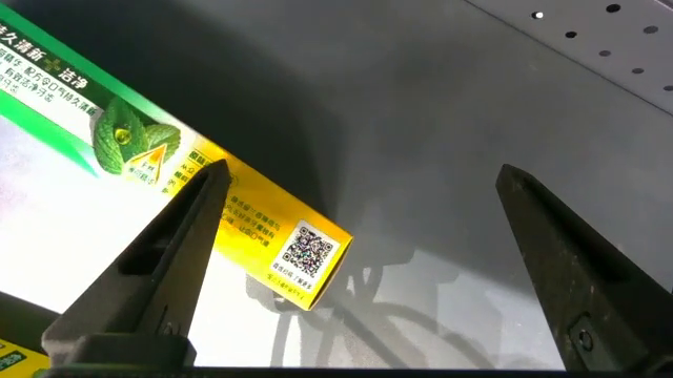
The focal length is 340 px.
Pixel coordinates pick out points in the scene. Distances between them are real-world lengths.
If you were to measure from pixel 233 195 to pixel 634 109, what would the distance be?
0.248 m

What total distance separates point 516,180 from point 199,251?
3.97 inches

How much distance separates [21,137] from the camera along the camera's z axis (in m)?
0.156

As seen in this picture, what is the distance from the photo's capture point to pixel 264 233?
130 millimetres

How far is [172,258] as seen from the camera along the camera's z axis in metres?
0.079

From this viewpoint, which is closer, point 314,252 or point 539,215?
point 539,215

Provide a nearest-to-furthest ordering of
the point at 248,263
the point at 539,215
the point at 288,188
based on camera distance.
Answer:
the point at 539,215 < the point at 248,263 < the point at 288,188

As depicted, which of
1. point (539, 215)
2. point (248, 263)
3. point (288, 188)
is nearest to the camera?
point (539, 215)

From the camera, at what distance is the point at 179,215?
0.306ft

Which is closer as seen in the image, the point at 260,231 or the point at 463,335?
the point at 260,231

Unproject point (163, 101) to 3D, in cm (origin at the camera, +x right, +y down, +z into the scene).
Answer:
(-9.0, -4.5, 17.7)

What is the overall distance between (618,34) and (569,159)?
0.071 m

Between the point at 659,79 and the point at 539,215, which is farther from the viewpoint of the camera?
the point at 659,79

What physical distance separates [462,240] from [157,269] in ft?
0.543

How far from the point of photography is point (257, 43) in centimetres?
18.5

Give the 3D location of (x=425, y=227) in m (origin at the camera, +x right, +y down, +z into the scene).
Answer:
(0.050, 0.023, 0.193)

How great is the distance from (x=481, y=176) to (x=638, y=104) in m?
0.116

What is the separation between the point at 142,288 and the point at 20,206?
137mm

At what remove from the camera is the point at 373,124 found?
19.2 centimetres

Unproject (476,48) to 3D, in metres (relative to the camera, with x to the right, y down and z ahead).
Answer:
(0.084, -0.083, 0.202)

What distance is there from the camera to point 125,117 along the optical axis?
0.450 ft

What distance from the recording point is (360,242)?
18.6cm

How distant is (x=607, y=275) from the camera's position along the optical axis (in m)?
0.078
